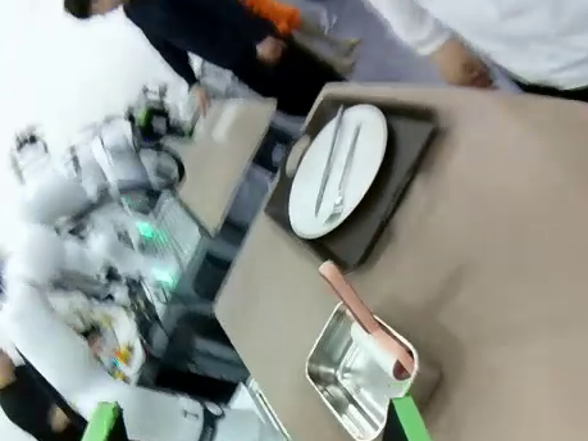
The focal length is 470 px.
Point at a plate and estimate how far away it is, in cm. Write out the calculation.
Position in the image: (308, 226)
Edge pixels: (297, 235), (376, 108)
Apparent size = sqrt((376 - 297)**2 + (235 - 108)**2) = 150 px
Physical size ~ 26.9 cm
Depth = focal length * physical size / apparent size = 470 * 26.9 / 150 = 84.3 cm
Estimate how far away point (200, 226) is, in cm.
200.2
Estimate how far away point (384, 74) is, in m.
2.30
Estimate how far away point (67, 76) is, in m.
4.20
